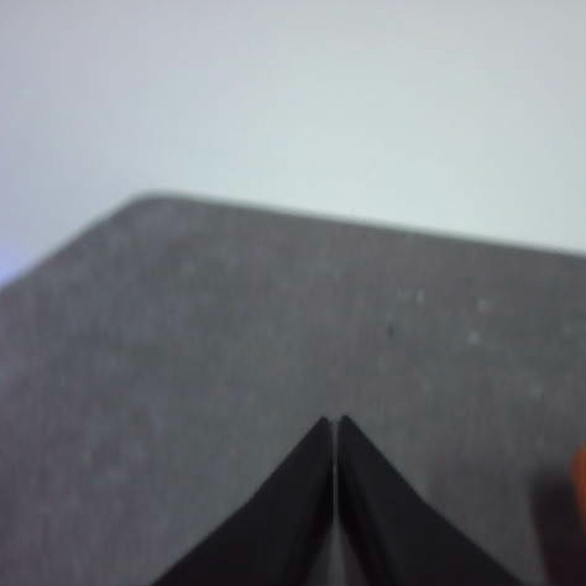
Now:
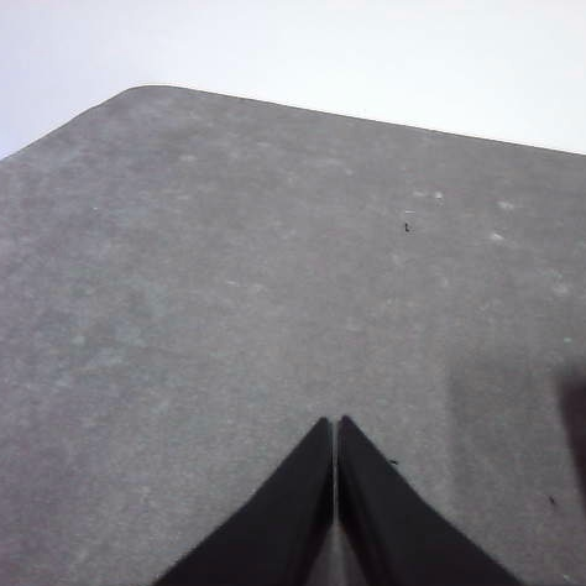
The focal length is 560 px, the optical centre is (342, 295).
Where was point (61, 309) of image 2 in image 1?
[70, 426]
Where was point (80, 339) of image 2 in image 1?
[88, 456]
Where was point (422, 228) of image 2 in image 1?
[405, 330]
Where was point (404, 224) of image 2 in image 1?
[389, 327]
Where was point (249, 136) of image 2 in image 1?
[245, 243]
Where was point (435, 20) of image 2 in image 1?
[413, 136]
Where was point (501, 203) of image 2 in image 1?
[478, 303]
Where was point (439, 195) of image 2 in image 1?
[421, 297]
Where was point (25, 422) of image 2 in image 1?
[37, 541]
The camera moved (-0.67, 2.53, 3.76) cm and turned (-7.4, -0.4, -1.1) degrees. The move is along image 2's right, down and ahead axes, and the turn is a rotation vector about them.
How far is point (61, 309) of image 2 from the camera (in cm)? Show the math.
Same point in image 1: (70, 426)
Lens distortion: small
Corrected for the turn = (70, 426) rotated by (7.4, 0.4, 1.1) degrees = (79, 346)
Parallax in y = 346 − 309 = 37 px
Pixels from centre = 346 − 295 = 51 px
Depth = (focal length × move down − pixels from centre × move ahead) / parallax = (560 × 2.53 − 51 × 3.76) / 37 = (1416.8 − 191.76) / 37 = 1225.04 / 37 = 33.1 cm
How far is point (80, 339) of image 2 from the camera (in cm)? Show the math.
Same point in image 1: (88, 456)
Lens distortion: small
Corrected for the turn = (88, 456) rotated by (7.4, 0.4, 1.1) degrees = (97, 375)
Parallax in y = 375 − 339 = 36 px
Pixels from centre = 375 − 295 = 80 px
Depth = (focal length × move down − pixels from centre × move ahead) / parallax = (560 × 2.53 − 80 × 3.76) / 36 = (1416.8 − 300.8) / 36 = 1116 / 36 = 31.0 cm
